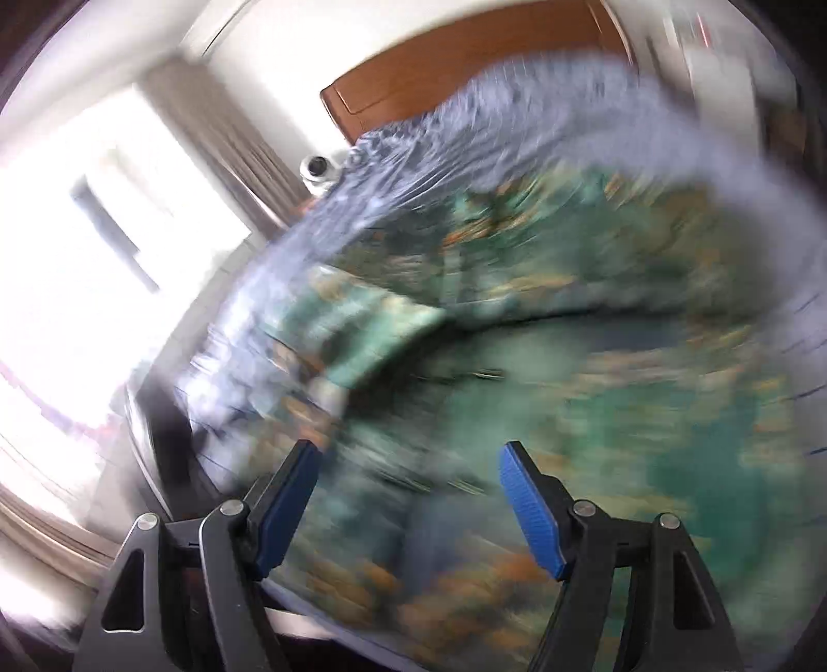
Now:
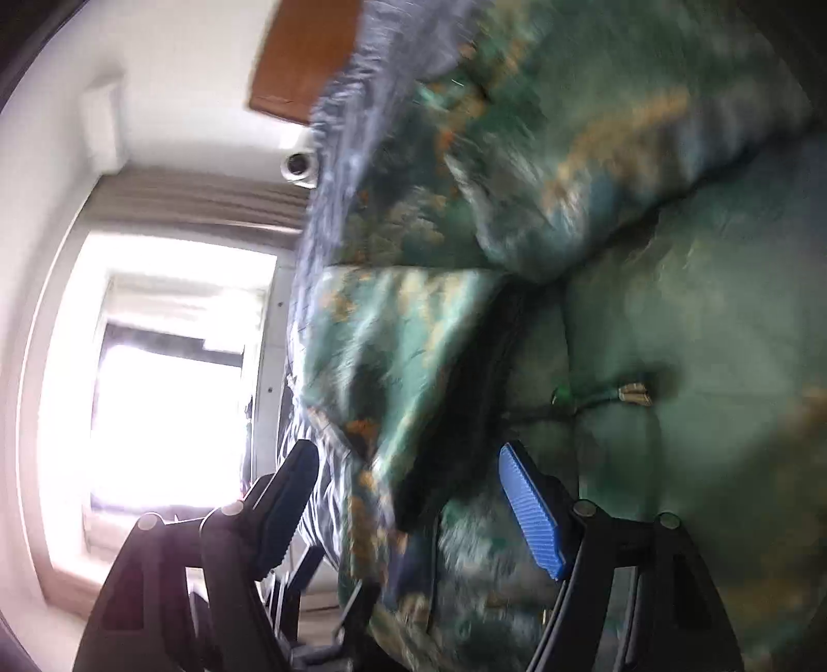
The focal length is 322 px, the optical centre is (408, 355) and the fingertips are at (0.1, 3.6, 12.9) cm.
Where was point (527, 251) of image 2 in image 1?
[467, 312]
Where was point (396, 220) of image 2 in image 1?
[392, 266]
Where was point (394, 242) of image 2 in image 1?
[384, 276]
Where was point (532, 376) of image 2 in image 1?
[442, 363]
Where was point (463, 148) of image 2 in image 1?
[460, 250]
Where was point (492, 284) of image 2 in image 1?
[445, 317]
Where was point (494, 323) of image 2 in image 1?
[436, 333]
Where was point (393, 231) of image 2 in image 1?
[386, 270]
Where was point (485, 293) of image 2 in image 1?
[440, 319]
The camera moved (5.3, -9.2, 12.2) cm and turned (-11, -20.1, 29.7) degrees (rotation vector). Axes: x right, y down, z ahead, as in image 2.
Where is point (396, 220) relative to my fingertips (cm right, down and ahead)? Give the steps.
Match in image 1: (392, 266)
Lens distortion: small
With the camera's turn undone = (392, 266) rotated by (11, 20.1, -29.7) degrees = (442, 186)
Shift in x = 442 - 396 = 46 px
Pixels from centre = 442 - 408 = 34 px
Depth = (focal length * move right - pixels from centre * move ahead) / shift = (322 * 5.3 - 34 * 12.2) / 46 = (1706.6 - 414.8) / 46 = 1291.8 / 46 = 28.1 cm
Right of the camera ~ -1.1 cm
Down from the camera ~ -12.5 cm
Offset = (right, down, depth) - fingertips = (-1.1, -12.5, 28.1) - (0.1, 3.6, 12.9) = (-1.2, -16.1, 15.2) cm
Between the fingers? no
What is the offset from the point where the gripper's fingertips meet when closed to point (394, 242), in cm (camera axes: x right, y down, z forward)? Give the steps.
Match in image 1: (384, 276)
Lens distortion: small
With the camera's turn undone = (384, 276) rotated by (11, 20.1, -29.7) degrees = (440, 202)
Shift in x = 440 - 394 = 46 px
Pixels from centre = 440 - 408 = 32 px
Depth = (focal length * move right - pixels from centre * move ahead) / shift = (322 * 5.3 - 32 * 12.2) / 46 = (1706.6 - 390.4) / 46 = 1316.2 / 46 = 28.6 cm
Right of the camera ~ -1.3 cm
Down from the camera ~ -10.5 cm
Offset = (right, down, depth) - fingertips = (-1.3, -10.5, 28.6) - (0.1, 3.6, 12.9) = (-1.4, -14.1, 15.7) cm
Between the fingers? no
